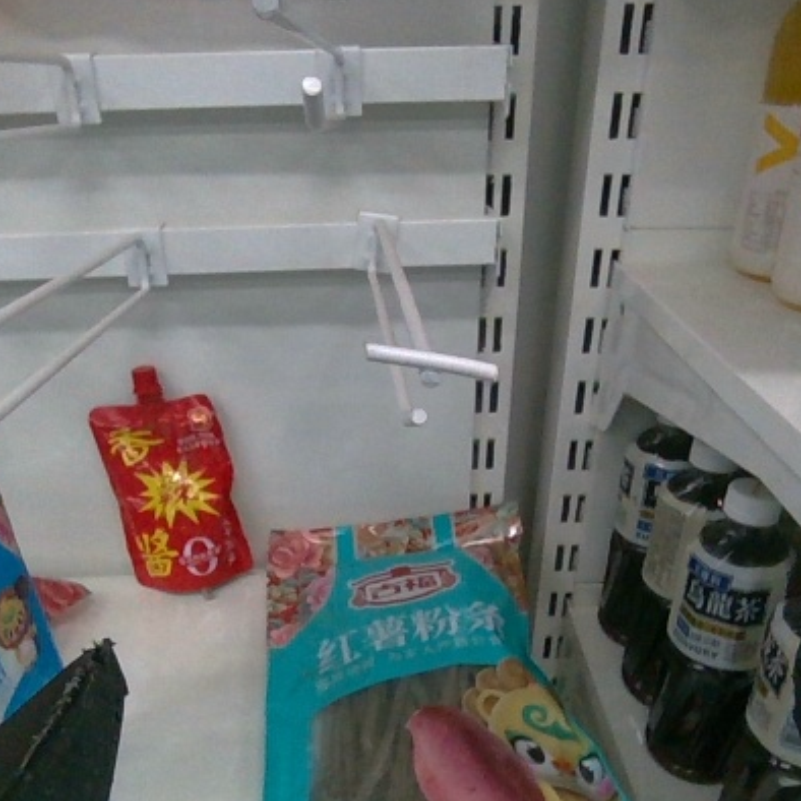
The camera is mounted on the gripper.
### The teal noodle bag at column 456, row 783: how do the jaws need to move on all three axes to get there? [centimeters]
Right 3.2 cm, down 26.9 cm, forward 20.9 cm.

